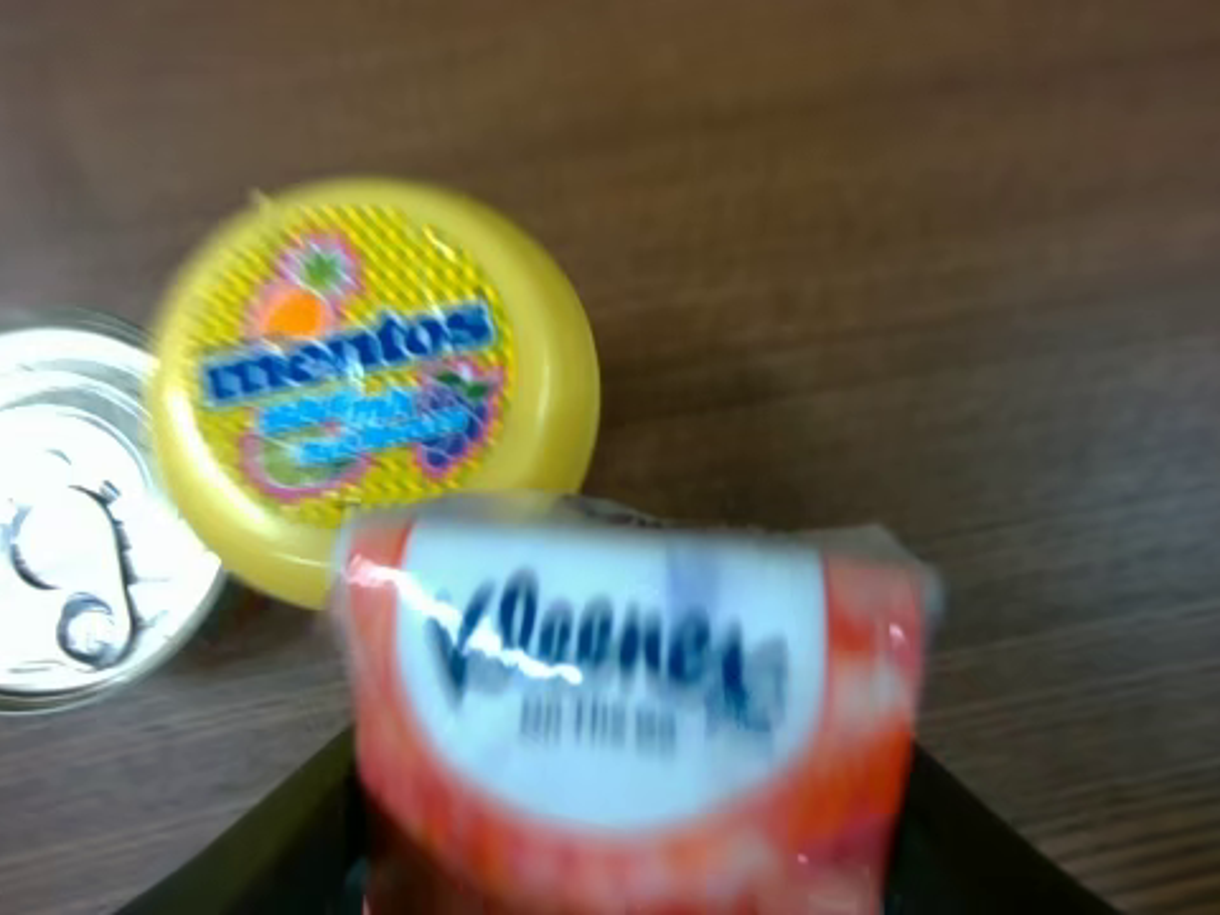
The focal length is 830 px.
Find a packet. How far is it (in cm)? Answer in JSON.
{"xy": [634, 684], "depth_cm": 6.7}
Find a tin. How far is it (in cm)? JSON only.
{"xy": [29, 575], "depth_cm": 15.0}
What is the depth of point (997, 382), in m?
0.20
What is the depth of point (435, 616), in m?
0.07
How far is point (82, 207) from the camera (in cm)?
18.8
